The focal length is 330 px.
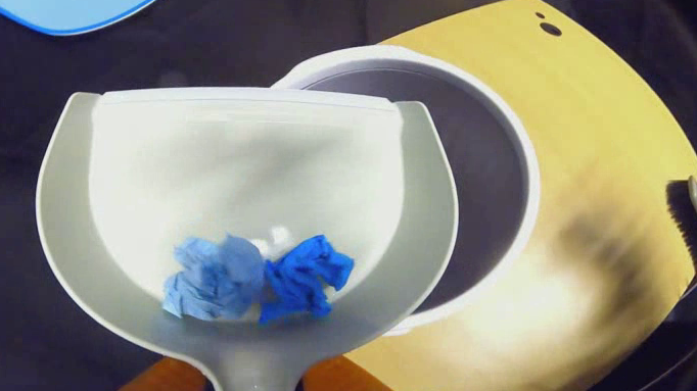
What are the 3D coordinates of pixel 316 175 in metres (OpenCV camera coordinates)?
(-0.014, -0.010, 0.145)

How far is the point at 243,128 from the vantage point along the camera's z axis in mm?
134

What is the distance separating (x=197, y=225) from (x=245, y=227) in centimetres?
2.1

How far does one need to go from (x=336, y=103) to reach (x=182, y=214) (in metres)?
0.089

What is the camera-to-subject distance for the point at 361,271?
0.483ft

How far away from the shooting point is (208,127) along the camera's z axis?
0.129 meters

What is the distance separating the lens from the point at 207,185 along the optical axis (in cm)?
12.8

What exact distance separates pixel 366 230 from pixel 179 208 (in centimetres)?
8.5

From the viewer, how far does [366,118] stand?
5.96 inches

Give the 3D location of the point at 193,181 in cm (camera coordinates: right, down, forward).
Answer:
(-6.5, -0.8, 12.6)

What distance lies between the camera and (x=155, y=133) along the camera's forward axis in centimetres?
12.1

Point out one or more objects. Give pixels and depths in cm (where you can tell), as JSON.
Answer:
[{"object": "dustpan", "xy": [251, 184], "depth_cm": 13.5}, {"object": "table", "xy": [610, 132]}, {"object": "garbage bin", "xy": [498, 184]}]

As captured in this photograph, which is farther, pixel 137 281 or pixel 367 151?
pixel 367 151

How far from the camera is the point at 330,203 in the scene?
146mm

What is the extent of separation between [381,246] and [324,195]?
0.127ft

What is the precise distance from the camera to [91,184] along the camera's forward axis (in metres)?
0.110
